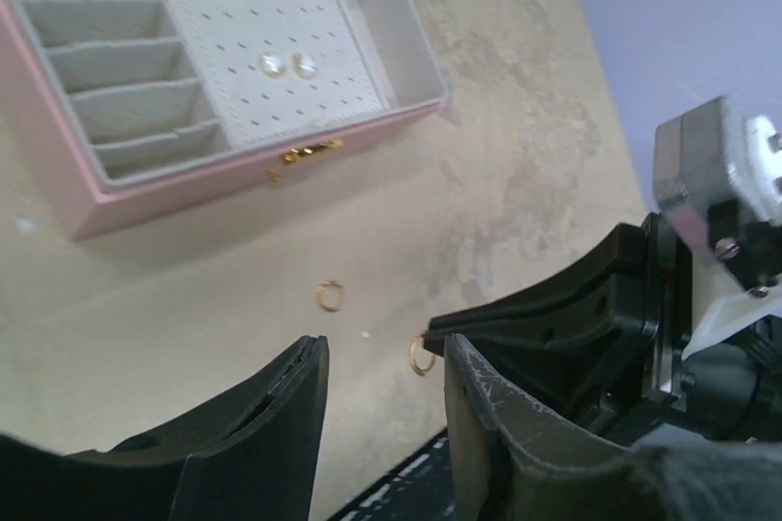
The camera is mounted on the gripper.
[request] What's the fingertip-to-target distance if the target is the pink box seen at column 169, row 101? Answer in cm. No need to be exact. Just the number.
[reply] 17
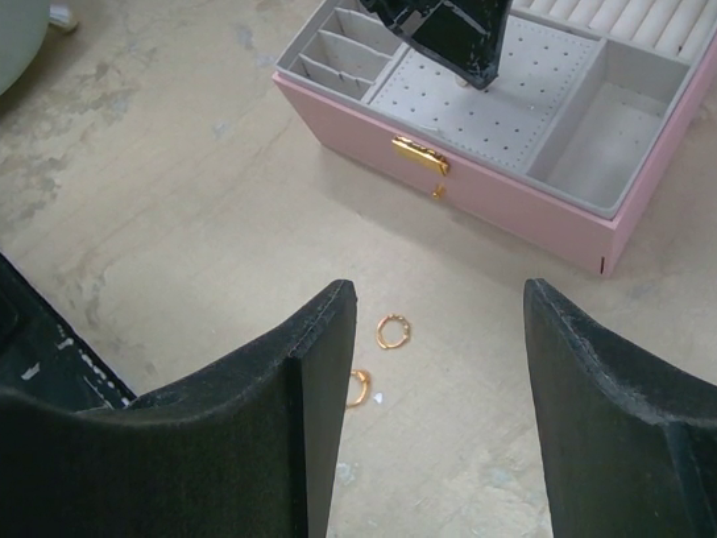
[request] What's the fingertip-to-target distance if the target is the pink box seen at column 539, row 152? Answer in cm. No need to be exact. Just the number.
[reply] 17
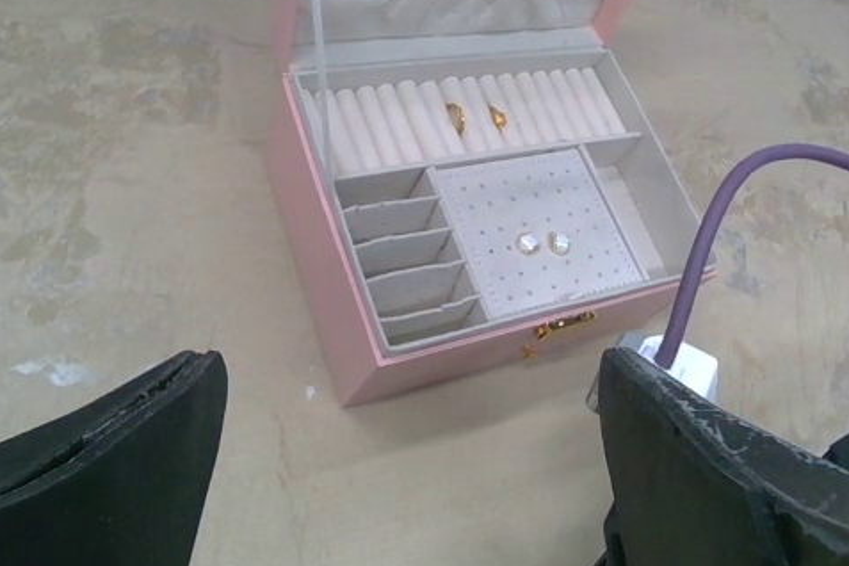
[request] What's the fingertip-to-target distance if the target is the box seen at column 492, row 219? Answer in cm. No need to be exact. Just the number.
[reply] 29
